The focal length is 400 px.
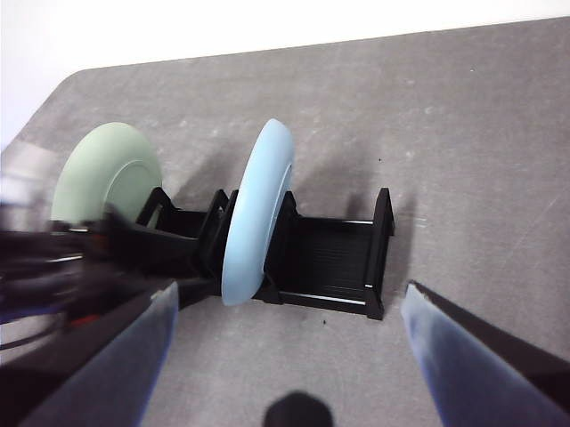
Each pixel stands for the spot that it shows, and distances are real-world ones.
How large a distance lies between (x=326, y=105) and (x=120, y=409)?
0.613m

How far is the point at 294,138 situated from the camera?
635 mm

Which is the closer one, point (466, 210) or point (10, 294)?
point (10, 294)

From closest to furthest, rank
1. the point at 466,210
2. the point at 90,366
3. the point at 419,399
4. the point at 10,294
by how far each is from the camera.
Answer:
the point at 90,366, the point at 10,294, the point at 419,399, the point at 466,210

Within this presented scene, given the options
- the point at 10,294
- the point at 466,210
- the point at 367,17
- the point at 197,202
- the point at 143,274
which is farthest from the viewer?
the point at 367,17

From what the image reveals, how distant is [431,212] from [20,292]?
16.38 inches

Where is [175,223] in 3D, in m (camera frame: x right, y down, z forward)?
(-0.168, 0.017, 0.576)

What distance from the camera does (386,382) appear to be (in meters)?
0.392

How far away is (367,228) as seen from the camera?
0.480 m

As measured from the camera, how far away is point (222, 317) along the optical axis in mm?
485

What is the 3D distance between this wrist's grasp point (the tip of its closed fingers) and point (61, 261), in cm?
24.3

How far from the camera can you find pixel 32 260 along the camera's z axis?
0.296m

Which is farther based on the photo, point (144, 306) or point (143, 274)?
point (143, 274)

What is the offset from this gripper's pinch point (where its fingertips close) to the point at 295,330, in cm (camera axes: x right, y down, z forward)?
(0.4, 10.7, 31.5)

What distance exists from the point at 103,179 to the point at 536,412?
0.450 metres

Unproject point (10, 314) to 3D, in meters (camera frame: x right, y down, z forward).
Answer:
(-0.195, 0.071, 0.278)

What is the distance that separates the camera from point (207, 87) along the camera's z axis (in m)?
0.790

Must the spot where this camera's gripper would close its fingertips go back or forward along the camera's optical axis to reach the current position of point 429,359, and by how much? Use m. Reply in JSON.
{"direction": "back", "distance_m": 0.020}

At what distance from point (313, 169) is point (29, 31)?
0.803 metres

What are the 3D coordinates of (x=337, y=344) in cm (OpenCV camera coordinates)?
(4.9, 14.1, 42.7)

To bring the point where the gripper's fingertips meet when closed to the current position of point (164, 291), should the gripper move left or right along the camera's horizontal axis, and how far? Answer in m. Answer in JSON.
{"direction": "left", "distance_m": 0.037}

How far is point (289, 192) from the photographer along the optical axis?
0.468m

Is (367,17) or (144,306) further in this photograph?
(367,17)

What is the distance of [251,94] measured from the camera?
2.411ft

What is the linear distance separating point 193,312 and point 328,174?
0.851ft

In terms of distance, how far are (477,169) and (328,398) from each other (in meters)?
0.325

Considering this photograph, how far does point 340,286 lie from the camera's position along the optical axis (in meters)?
0.457
